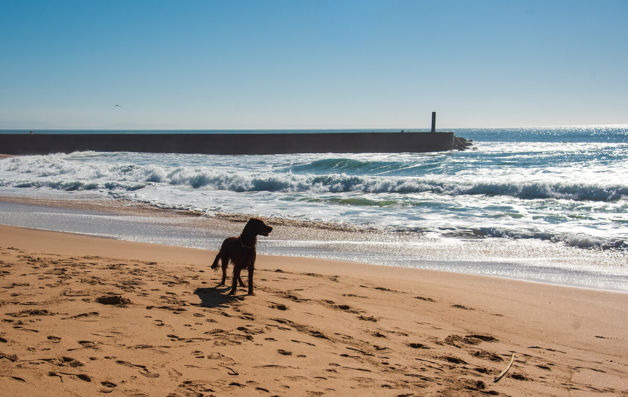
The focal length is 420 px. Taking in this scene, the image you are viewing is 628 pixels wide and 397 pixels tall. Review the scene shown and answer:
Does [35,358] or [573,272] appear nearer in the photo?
[35,358]

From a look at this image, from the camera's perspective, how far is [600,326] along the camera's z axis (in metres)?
3.88

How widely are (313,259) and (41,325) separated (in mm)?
3963

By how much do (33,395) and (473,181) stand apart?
15248mm

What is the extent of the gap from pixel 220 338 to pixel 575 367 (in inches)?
97.1

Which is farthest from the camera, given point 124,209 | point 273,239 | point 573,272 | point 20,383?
point 124,209

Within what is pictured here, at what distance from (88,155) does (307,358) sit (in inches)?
1253

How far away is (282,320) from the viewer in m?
3.37

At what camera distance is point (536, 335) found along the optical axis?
11.8 feet

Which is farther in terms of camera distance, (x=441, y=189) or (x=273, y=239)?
(x=441, y=189)

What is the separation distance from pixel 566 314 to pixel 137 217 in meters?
8.68

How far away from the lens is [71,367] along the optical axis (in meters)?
2.24

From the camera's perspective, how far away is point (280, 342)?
290cm

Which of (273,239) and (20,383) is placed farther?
(273,239)

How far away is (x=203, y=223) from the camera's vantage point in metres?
9.34

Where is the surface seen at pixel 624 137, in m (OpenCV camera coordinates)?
(46.65, -9.12, 63.78)

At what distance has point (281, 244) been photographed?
7441 mm

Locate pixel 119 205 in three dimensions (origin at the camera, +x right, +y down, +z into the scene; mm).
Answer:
(-5401, 189, 11797)

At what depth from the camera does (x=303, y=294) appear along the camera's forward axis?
4203mm

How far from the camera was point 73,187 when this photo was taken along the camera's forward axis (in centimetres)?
1550

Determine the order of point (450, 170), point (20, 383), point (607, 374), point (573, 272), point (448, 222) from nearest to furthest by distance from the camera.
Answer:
point (20, 383)
point (607, 374)
point (573, 272)
point (448, 222)
point (450, 170)

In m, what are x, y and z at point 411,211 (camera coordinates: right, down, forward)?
(2.44, 0.33, 10.62)

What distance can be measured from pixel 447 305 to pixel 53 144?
38.0 metres
